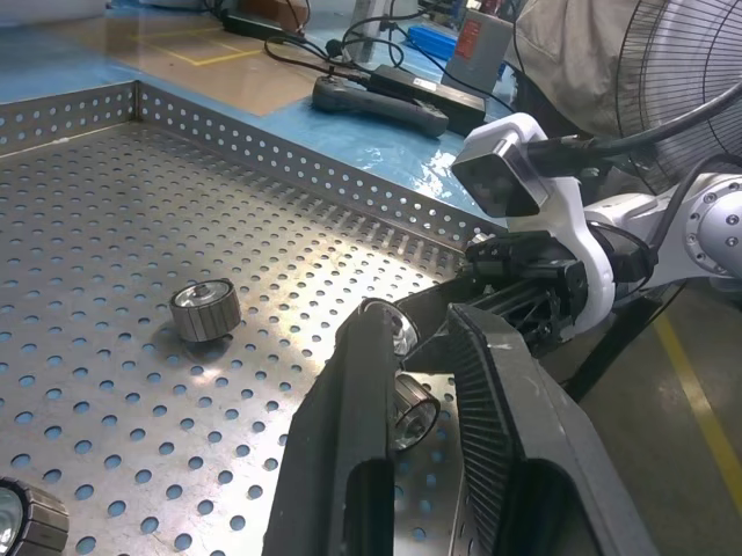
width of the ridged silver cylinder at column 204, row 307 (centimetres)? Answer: roughly 3.2 cm
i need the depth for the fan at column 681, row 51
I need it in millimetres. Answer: roughly 620 mm
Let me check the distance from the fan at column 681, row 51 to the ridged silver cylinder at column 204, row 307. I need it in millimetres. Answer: roughly 723 mm
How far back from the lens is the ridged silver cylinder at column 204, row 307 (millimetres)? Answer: roughly 227 mm
